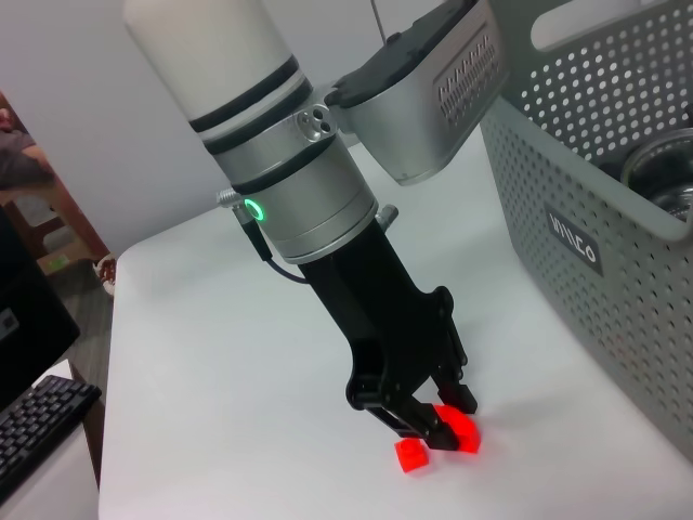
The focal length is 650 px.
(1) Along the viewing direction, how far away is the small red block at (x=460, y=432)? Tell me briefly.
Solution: The camera is 0.382 m from the small red block at (x=460, y=432).
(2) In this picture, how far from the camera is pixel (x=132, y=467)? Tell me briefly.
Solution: Estimated at 0.482 m.
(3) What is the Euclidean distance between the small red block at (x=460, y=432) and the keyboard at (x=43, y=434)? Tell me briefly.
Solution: Roughly 0.674 m in a straight line.
